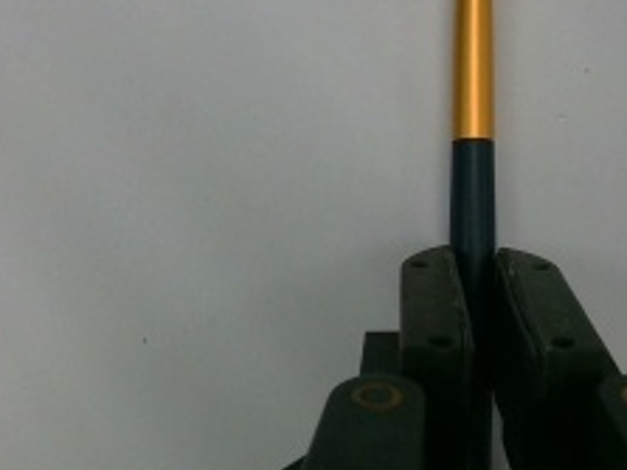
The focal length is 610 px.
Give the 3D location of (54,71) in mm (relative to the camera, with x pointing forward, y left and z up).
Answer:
(123, 46, 30)

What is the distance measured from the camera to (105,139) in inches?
4.74

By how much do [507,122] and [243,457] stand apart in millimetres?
76

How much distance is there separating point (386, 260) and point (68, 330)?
5.9cm

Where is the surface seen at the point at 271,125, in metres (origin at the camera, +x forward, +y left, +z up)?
(0.114, 0.007, 0.020)

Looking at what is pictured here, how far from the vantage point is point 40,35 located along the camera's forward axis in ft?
0.407

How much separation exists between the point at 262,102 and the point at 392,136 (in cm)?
2.4

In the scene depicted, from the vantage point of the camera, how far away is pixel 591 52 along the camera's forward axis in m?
0.104

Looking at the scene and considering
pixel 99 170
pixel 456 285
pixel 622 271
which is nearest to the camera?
pixel 456 285

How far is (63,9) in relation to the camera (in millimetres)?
124

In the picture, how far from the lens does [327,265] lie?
111mm

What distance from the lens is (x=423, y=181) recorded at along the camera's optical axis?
0.355 feet

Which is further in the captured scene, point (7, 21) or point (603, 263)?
point (7, 21)

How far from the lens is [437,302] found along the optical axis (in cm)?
7.7

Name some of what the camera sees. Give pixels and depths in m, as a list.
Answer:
- brush (473, 108): 0.104 m

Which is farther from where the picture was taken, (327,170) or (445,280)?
(327,170)

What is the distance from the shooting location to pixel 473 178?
10.1cm

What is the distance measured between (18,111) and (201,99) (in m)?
0.034
